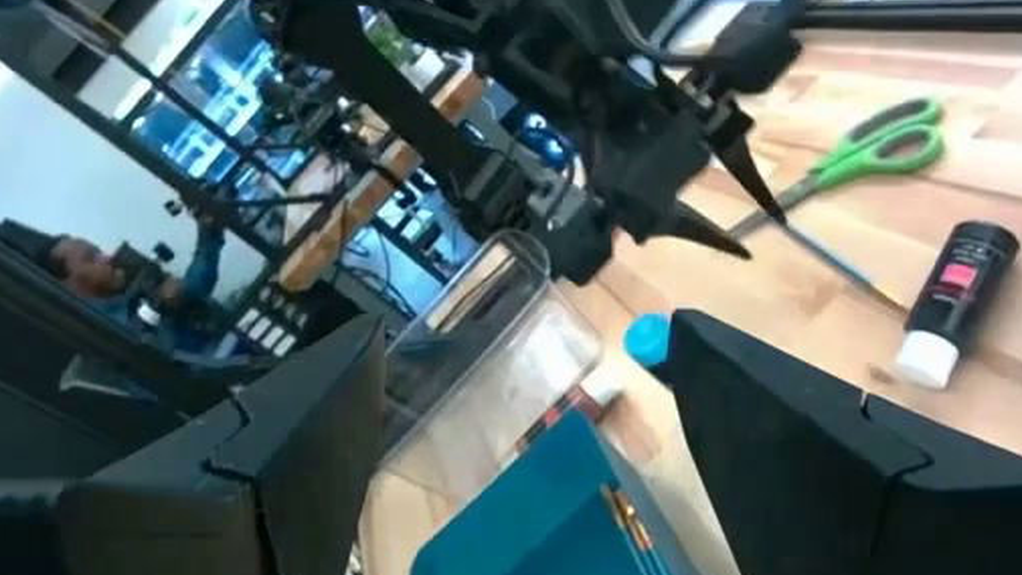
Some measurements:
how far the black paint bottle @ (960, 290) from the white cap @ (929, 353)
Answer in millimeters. 41 millimeters
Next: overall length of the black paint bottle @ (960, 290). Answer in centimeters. 10.2 centimeters
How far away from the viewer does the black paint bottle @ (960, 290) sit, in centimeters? 36.7 centimeters
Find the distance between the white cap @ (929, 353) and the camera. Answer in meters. 0.361 meters
